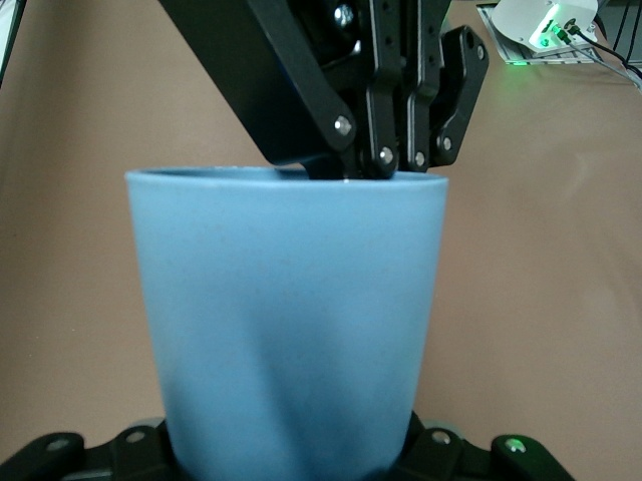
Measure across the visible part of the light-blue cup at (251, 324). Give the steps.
Actual size ~ 6.7 cm
Endpoints: (148, 324), (427, 324)
Apparent size = 427 - 148 = 279 px
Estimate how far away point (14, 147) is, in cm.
59.4
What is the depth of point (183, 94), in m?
0.675
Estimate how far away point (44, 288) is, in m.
0.502
